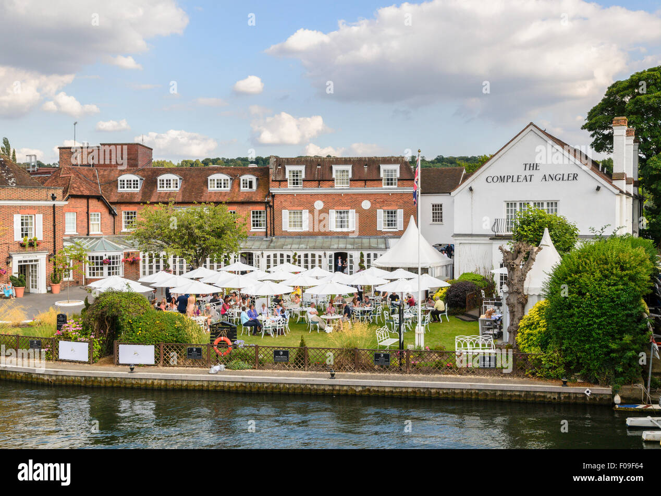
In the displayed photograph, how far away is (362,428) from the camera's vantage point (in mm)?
13508

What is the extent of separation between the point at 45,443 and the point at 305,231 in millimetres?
26808

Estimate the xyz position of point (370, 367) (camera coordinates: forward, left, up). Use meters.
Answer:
(16.56, -1.17, -3.46)

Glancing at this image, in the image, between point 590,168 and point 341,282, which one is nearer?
point 341,282

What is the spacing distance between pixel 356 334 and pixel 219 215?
15422 mm

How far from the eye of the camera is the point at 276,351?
1670 centimetres

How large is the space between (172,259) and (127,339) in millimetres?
22129

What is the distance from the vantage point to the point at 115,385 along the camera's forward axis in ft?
54.6

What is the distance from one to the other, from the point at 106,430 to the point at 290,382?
4.85m

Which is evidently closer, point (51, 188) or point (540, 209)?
point (540, 209)

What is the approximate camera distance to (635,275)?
14.6m

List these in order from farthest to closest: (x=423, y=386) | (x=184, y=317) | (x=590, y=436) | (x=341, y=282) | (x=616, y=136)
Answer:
(x=616, y=136) → (x=341, y=282) → (x=184, y=317) → (x=423, y=386) → (x=590, y=436)

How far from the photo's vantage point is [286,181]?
38625 mm

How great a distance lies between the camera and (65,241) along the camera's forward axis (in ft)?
119

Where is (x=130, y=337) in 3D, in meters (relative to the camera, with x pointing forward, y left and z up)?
(17.47, 6.13, -2.73)

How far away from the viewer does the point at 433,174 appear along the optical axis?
43.3 meters

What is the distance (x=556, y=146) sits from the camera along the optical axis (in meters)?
29.1

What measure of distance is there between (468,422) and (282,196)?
2684 centimetres

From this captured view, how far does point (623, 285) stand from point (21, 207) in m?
31.6

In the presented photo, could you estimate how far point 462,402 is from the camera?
49.7 feet

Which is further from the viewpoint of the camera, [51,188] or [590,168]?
[51,188]

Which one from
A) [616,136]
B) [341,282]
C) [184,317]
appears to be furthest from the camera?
[616,136]

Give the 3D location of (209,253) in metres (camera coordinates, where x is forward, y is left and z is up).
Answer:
(31.06, 6.60, -0.28)
